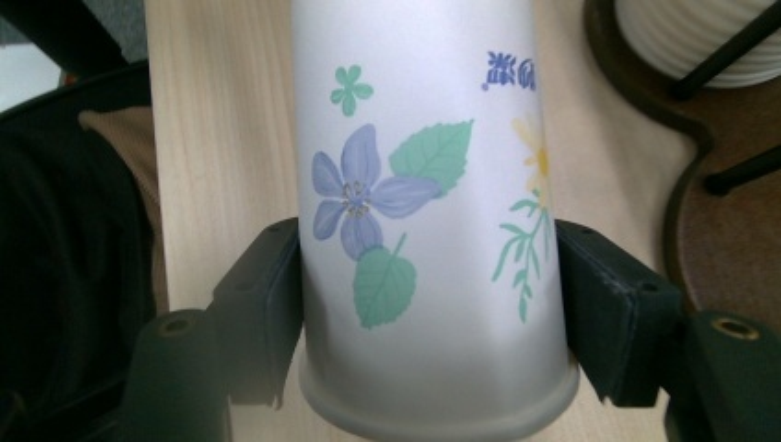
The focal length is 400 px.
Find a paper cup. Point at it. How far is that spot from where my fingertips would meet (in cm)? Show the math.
Where the fingertips would meet: pixel (421, 243), depth ≈ 11.2 cm
Paper cup: pixel (437, 363), depth ≈ 5.9 cm
Forward = object depth - fingertip depth = 5.9 - 11.2 = -5.3 cm
Right of the fingertips ≈ -0.2 cm
Down from the fingertips ≈ 1.5 cm
Straight-line distance = √(forward² + right² + down²) = √((-5.3)² + (-0.2)² + 1.5²) = 5.5 cm
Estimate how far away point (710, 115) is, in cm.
14.7
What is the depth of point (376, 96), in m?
0.060
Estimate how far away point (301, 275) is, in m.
0.079
